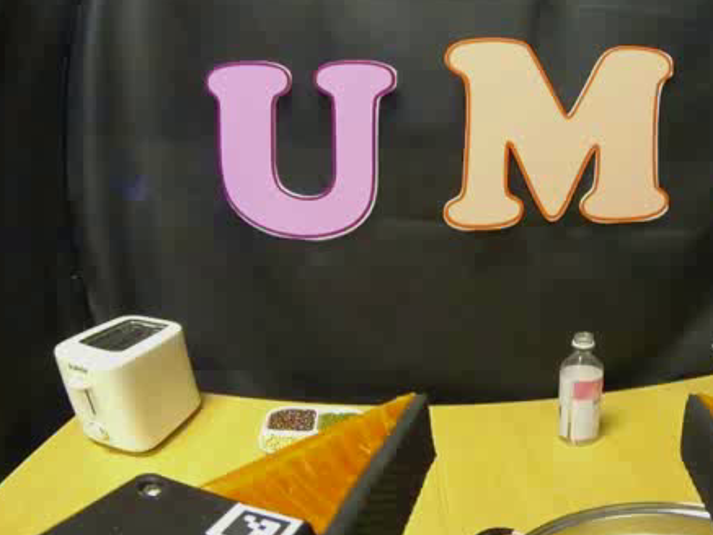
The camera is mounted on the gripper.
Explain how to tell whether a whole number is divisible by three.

Add up its digits, and if the sum is divisible by three, so is the number.

Out of the table at pixel (x=521, y=464) and the spot at (x=325, y=237), which one is the farther away?

the spot at (x=325, y=237)

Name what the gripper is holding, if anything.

Nothing

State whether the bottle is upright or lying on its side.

Upright

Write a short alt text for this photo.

A gripper reaches over a yellow table with a white toaster and a bottle, in front of a black backdrop with two big letters.

